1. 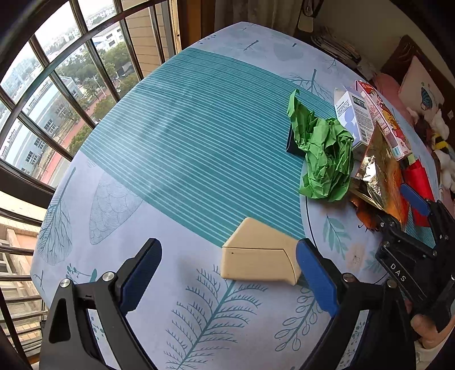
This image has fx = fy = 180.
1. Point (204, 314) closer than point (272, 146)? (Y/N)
Y
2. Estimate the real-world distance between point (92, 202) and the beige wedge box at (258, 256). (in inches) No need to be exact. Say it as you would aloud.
Six inches
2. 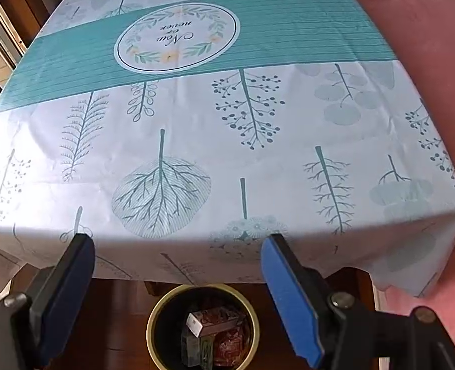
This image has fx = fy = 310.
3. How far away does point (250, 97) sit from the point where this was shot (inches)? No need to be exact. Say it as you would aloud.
Fourteen inches
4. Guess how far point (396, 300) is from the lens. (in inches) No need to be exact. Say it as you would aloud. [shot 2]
Seventeen inches
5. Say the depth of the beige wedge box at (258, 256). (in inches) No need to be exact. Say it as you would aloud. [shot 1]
Four inches
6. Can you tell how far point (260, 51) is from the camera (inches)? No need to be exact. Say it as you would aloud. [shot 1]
Nine inches
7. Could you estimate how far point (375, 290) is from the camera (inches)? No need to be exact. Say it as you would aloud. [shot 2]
Twenty-three inches
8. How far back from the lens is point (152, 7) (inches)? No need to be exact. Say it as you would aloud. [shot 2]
Nineteen inches
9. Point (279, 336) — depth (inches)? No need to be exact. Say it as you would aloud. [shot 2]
Thirty-two inches
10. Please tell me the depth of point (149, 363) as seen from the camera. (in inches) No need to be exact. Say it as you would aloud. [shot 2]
Thirty-one inches
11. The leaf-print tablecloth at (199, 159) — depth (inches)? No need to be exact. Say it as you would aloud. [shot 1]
Six inches
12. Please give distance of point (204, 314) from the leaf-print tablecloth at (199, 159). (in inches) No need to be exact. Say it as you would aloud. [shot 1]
Five inches
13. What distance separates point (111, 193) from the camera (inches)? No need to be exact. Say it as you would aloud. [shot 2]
Twelve inches
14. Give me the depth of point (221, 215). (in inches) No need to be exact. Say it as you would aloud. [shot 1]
Six inches
